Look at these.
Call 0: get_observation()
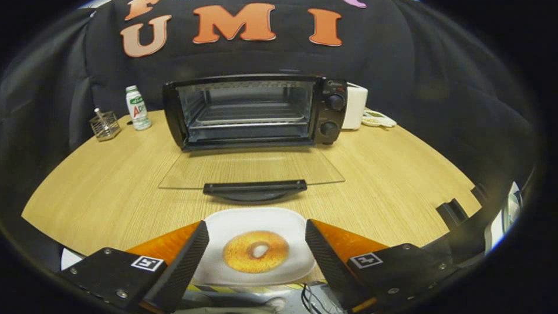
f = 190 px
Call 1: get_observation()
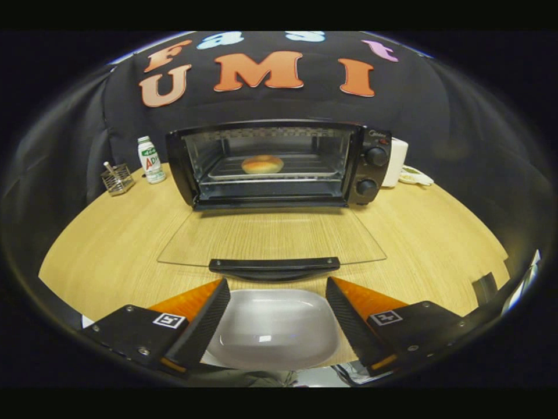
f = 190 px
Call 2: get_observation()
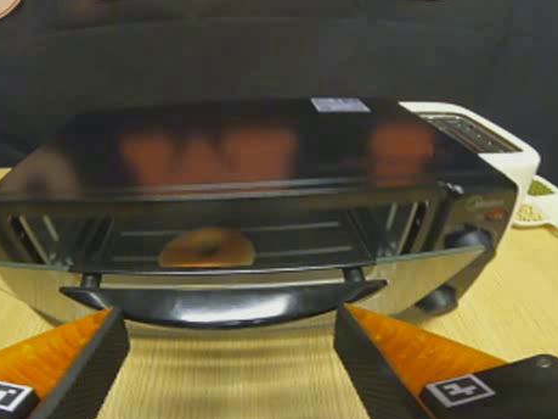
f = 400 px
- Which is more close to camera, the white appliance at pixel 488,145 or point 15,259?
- Point 15,259
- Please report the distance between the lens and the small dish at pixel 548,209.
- Approx. 20.5 inches
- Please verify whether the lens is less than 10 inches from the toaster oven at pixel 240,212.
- Yes
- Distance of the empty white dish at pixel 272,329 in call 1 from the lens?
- Approx. 6.4 inches
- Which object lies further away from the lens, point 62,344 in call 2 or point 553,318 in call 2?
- Point 553,318 in call 2
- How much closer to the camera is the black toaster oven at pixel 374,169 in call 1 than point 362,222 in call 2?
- 3.0 inches
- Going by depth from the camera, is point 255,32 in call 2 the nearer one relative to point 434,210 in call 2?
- No
